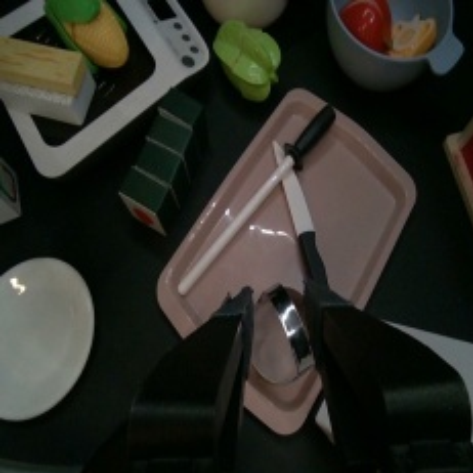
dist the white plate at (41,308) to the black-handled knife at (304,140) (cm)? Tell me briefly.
Close to 25.8 cm.
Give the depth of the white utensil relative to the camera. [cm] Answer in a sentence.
It's about 29.4 cm away.
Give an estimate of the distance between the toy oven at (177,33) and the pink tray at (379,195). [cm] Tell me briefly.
23.7 cm
